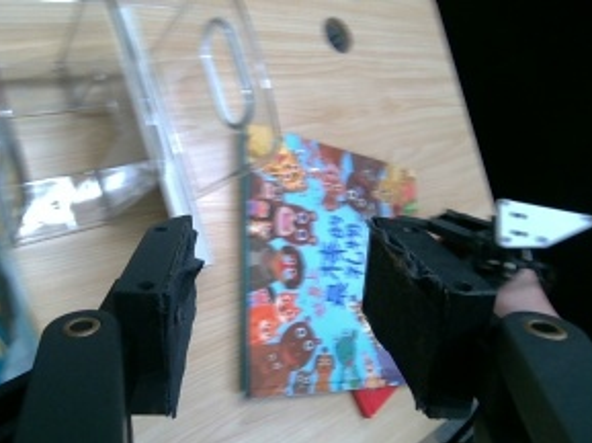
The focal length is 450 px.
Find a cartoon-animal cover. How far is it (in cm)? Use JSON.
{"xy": [320, 189], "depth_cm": 48.7}
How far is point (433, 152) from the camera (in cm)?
64.7
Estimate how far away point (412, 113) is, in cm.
63.4
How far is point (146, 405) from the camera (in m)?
0.081
